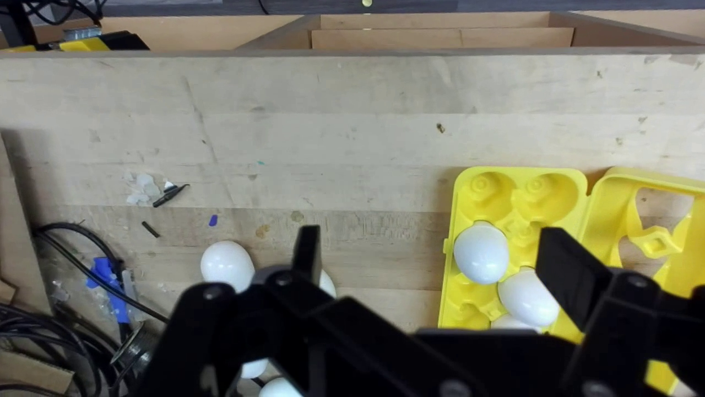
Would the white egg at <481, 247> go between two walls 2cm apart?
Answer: No
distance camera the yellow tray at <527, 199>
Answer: Maybe 35.2cm.
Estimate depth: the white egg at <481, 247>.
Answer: 32.5cm.
